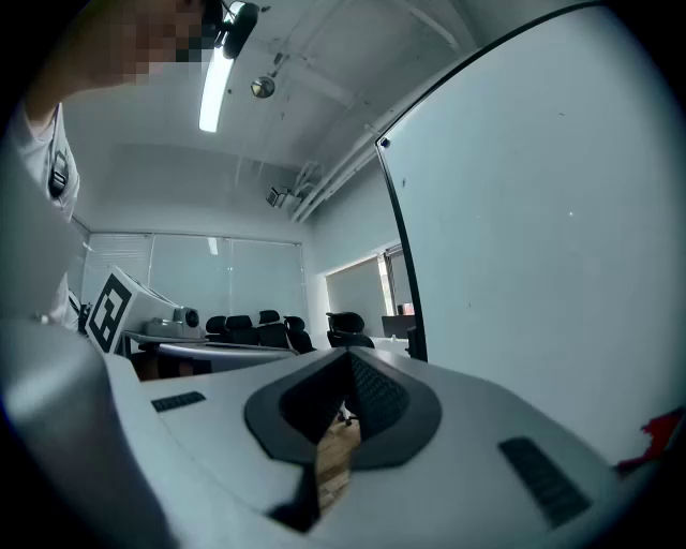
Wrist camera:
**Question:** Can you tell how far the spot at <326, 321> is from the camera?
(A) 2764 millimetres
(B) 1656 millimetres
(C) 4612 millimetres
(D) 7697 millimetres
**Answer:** A

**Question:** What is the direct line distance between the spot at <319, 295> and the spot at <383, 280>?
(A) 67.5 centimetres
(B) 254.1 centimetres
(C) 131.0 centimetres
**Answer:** C

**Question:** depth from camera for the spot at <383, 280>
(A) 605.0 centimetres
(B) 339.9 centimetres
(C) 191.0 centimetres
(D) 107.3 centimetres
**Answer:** C

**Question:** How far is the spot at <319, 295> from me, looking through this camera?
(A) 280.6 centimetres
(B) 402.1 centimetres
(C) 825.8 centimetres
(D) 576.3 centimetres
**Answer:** A

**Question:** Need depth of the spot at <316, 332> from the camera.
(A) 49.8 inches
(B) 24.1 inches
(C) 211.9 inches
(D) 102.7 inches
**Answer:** D

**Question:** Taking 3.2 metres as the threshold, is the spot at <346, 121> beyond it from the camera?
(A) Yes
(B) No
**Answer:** B

